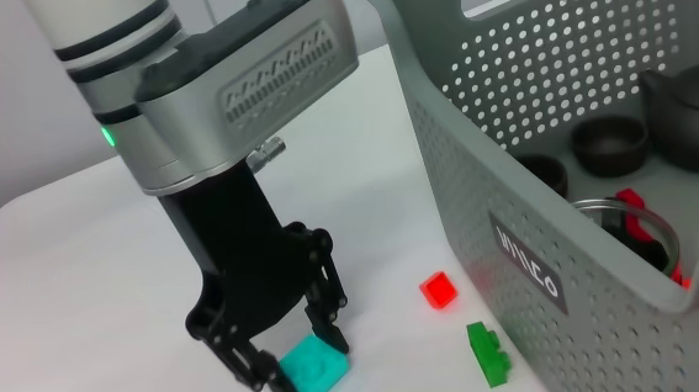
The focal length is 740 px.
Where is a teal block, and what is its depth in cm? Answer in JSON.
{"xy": [313, 365], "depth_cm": 42.6}
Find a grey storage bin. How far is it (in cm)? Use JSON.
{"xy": [494, 81], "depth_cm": 48.0}
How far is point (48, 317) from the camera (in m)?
0.556
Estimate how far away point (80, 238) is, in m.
0.634
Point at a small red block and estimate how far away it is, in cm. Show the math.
Position in the image: (437, 289)
Opposite edges: (430, 277), (447, 303)
Apparent span = √((447 − 430)² + (303 − 277)²) = 31 px
Physical span ≈ 1.8 cm
Distance from the camera = focal length × physical span ÷ apparent span = 740 × 1.8 ÷ 31 = 43.0 cm
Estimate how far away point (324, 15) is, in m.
0.345
